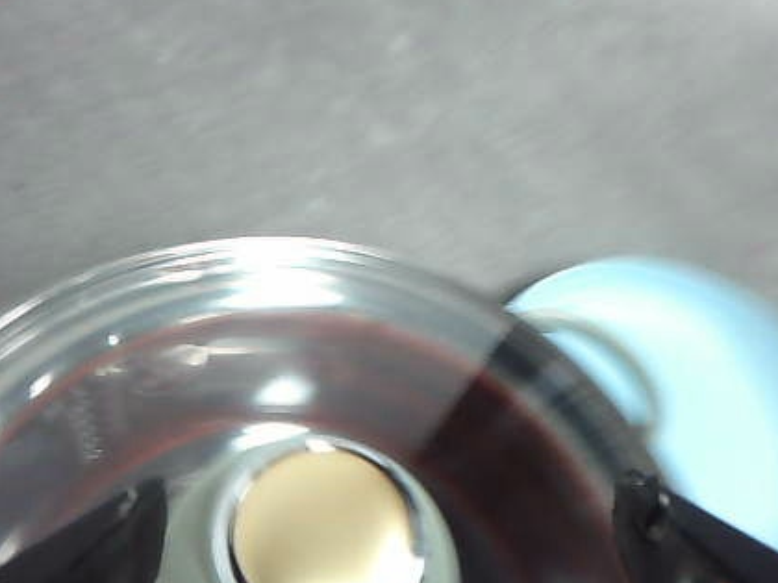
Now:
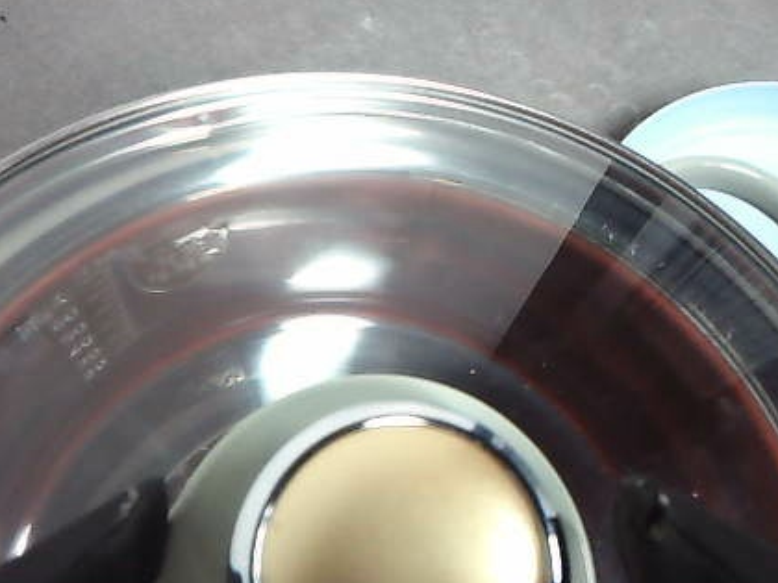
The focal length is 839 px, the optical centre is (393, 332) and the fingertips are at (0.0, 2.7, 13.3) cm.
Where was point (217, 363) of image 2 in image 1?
[191, 455]
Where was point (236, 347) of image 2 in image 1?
[206, 443]
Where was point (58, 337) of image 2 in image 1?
[71, 424]
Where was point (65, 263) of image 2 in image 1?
[83, 367]
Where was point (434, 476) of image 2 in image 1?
[346, 481]
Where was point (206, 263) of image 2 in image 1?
[188, 376]
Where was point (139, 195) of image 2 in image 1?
[143, 319]
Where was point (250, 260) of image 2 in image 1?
[223, 375]
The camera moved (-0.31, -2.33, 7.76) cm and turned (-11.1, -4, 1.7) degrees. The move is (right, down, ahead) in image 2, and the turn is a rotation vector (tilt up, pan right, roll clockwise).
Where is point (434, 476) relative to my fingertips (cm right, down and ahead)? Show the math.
Match in image 1: (346, 481)
Lens distortion: small
Corrected for the turn = (346, 481) rotated by (11.1, 4, -1.7) degrees = (407, 317)
Shift in y = 317 - 476 = -159 px
Pixels from centre = 317 - 332 = -15 px
Depth = (focal length * move down - pixels from centre * move ahead) / shift = (839 * (-2.33) - (-15) * 7.76) / (-159) = (-1954.87 - (-116.4)) / (-159) = -1838.47 / (-159) = 11.6 cm
Right of the camera = (x - centre x) * depth / focal length = (434 - 393) * 11.6 / 839 = 0.6 cm
Down from the camera = (y - centre y) * depth / focal length = (476 - 332) * 11.6 / 839 = 2.0 cm
Offset = (right, down, depth) - fingertips = (0.6, 2.0, 11.6) - (0.0, 2.7, 13.3) = (0.6, -0.7, -1.7) cm
Between the fingers? maybe
